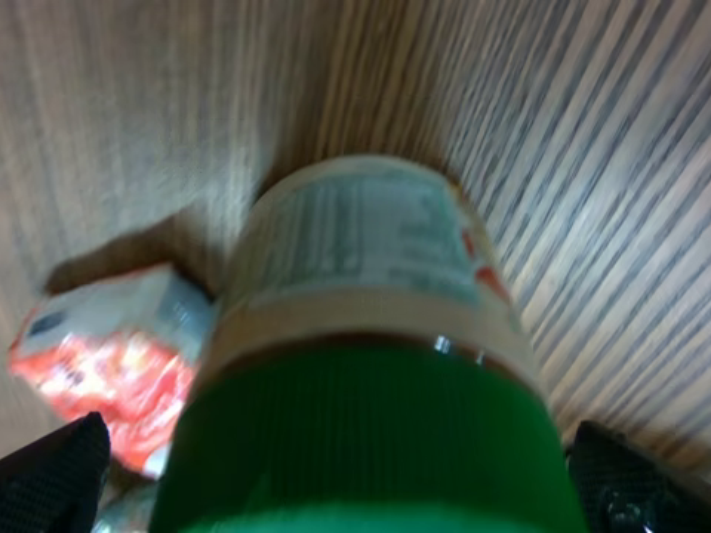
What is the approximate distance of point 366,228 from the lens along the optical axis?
85 millimetres

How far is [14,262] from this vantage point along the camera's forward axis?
13.9 centimetres

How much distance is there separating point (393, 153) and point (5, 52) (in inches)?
3.52

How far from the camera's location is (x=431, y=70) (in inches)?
4.07

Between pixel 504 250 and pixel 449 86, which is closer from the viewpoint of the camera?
pixel 449 86

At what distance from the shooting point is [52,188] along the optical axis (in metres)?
0.123

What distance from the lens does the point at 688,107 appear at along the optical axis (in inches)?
4.24

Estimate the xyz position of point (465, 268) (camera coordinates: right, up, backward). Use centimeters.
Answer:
(1.9, 0.0, -8.4)

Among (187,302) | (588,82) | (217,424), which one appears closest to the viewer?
(217,424)

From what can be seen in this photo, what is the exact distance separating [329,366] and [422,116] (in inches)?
2.73

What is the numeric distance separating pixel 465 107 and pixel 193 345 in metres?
0.089

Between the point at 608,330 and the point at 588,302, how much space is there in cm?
1.5

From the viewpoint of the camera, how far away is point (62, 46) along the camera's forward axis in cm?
10.1

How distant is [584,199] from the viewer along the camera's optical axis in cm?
12.3

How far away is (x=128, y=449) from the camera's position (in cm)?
14.8

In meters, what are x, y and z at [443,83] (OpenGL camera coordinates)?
(0.019, 0.040, -0.105)

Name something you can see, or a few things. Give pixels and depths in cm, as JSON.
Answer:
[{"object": "green lid", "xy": [366, 430], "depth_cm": 5.6}]

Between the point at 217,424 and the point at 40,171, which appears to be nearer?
the point at 217,424
